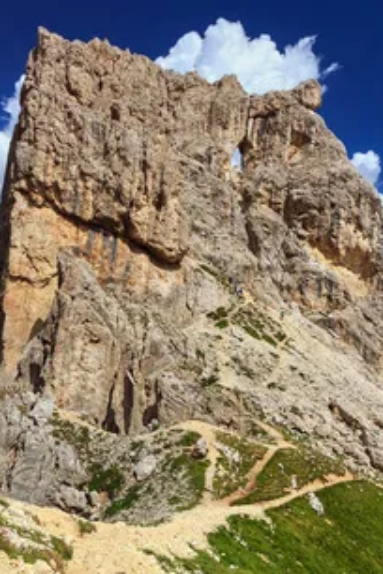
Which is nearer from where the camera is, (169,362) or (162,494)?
(162,494)

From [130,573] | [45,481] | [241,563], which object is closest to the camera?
[130,573]

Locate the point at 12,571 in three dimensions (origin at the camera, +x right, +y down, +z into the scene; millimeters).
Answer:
(-6341, 10217, 19047)

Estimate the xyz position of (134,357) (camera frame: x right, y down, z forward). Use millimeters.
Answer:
(-7639, 9858, 73969)

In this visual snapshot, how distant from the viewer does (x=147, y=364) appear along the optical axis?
74943mm

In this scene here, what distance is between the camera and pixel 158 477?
5024 cm

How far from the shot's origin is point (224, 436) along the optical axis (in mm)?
57119

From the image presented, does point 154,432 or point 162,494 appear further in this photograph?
point 154,432

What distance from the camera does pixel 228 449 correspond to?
179 ft

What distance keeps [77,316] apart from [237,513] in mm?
37348

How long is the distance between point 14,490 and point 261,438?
87.0 feet

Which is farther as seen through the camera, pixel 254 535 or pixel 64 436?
pixel 64 436

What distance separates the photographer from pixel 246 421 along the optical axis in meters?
65.6

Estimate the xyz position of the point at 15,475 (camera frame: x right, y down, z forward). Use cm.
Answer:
(-1722, 1891, 5342)

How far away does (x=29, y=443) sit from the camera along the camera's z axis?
57096mm

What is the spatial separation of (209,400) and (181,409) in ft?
13.9

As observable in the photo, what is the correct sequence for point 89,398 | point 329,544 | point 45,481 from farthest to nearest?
point 89,398
point 45,481
point 329,544

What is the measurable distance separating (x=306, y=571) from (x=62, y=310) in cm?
4486

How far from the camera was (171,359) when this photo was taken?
7689 cm

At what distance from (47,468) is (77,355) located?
17.8 m

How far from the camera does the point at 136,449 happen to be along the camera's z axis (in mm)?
55495

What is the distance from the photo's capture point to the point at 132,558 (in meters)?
27.7

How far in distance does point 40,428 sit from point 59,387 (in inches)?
320
